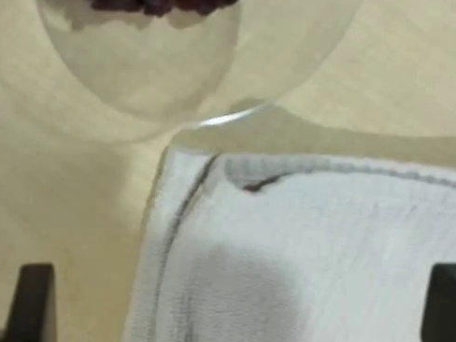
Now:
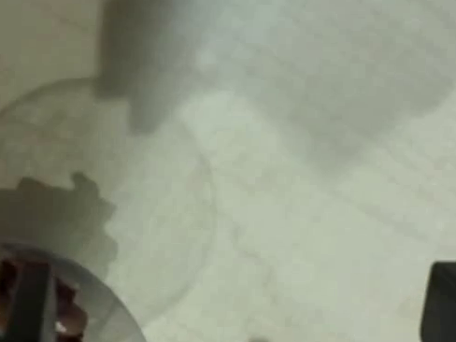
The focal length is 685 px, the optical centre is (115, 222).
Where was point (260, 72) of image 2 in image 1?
out of view
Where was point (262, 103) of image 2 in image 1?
out of view
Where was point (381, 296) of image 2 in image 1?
out of view
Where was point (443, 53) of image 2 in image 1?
out of view
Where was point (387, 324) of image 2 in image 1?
out of view
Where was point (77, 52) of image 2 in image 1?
out of view
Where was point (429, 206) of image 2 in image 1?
out of view
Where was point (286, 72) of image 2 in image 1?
out of view
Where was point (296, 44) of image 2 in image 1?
out of view
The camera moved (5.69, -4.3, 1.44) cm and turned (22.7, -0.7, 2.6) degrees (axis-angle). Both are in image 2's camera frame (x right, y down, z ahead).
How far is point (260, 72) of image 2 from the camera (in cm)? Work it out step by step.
In image 1: out of view, so can't triangulate
Estimated depth ≈ 24.2 cm
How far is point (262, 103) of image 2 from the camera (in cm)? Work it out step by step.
In image 1: out of view, so can't triangulate
Estimated depth ≈ 24.3 cm
